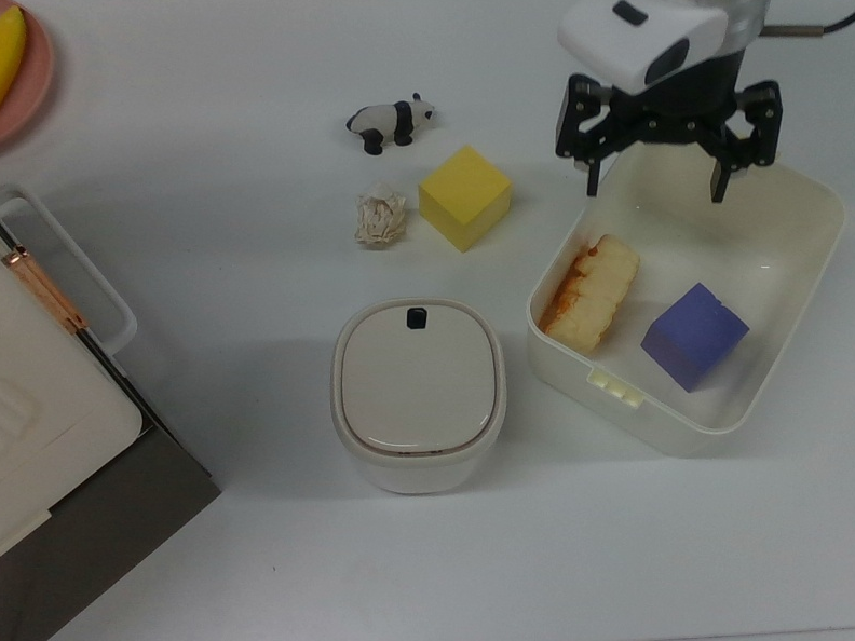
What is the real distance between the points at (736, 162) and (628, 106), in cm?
9.5
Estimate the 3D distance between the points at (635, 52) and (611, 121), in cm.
14.9
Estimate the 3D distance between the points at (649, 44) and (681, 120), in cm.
12.9
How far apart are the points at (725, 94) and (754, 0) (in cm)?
8.2
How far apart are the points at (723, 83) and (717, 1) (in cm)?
7.9
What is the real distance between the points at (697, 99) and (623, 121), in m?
0.07
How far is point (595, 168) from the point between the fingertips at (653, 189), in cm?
5.8
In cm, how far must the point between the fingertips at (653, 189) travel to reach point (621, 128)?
6.7
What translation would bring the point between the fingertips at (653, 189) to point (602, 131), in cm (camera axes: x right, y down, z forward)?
-4.3, -4.0, -3.5
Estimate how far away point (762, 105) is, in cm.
63.9
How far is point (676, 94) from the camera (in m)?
0.60
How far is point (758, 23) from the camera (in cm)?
56.2
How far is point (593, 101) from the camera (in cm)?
65.4
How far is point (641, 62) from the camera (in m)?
0.53
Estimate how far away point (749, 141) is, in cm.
68.4
